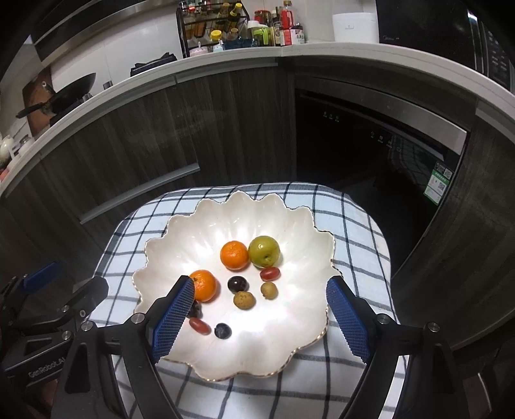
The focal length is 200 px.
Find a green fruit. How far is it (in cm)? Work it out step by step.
Pixel: (263, 251)
Opposite edges: (248, 251), (280, 251)
Apparent size = 280 - 248 = 32 px
Physical size ≈ 4.6 cm
Distance from the camera = focal length * physical size / apparent size = 200 * 4.6 / 32 = 28.7 cm
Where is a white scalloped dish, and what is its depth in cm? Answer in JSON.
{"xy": [289, 335], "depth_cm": 20.9}
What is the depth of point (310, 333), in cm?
18.1
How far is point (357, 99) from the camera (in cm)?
38.3
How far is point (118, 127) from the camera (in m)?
0.467
